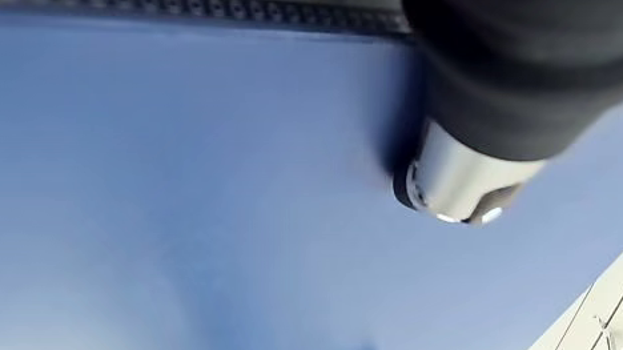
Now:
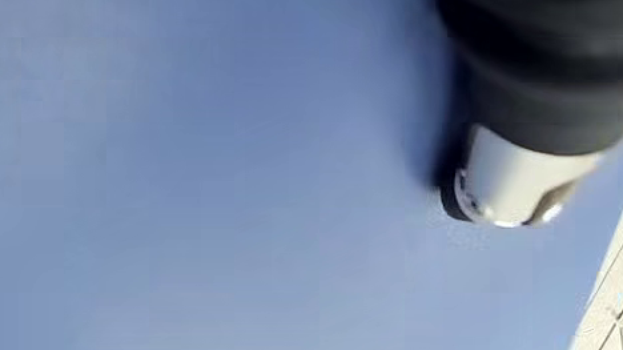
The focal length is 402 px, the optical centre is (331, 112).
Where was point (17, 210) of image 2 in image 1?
out of view
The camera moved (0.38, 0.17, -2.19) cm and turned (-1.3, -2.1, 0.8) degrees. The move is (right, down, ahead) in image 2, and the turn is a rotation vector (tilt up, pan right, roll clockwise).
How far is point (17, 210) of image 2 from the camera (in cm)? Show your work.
In image 1: out of view, so can't triangulate
Estimated depth ≈ 5.0 cm
